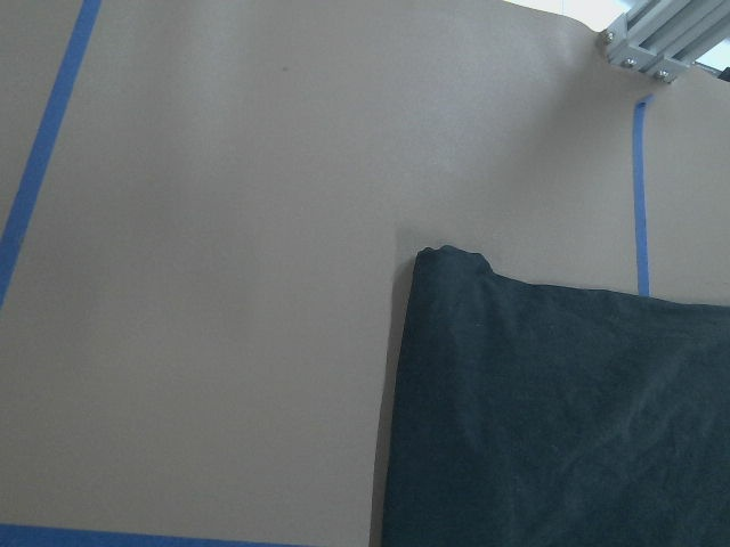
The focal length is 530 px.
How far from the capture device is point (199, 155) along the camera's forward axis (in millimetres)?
311

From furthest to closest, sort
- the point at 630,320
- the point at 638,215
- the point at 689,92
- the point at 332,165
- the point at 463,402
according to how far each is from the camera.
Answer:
the point at 689,92 > the point at 638,215 > the point at 630,320 > the point at 332,165 > the point at 463,402

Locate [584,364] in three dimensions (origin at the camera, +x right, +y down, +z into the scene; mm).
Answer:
(142, 57, 345)

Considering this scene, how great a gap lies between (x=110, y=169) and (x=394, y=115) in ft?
0.59

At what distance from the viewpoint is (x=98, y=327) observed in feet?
0.89

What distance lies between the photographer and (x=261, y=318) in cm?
29.7

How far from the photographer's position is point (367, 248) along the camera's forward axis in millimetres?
327

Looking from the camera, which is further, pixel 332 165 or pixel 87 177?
pixel 332 165

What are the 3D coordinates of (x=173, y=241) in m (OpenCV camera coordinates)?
(-0.106, -0.020, 0.294)

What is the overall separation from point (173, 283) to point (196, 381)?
5.5 centimetres

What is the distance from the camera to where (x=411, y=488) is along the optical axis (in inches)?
11.32

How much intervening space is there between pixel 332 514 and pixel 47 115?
0.876 feet

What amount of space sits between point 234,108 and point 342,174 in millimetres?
77

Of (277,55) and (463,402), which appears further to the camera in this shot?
(277,55)

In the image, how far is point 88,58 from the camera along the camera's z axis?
1.004 ft

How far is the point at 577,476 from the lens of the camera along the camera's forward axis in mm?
319

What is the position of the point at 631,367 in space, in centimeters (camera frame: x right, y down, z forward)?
(17.7, 6.1, 35.4)

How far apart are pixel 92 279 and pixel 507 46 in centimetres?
32.9

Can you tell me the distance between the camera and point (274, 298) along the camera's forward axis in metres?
0.30

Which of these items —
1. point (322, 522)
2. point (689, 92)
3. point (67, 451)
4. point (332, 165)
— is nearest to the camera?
point (67, 451)

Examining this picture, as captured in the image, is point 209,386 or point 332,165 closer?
point 209,386

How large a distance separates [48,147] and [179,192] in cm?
7.2

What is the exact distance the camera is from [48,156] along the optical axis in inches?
11.26
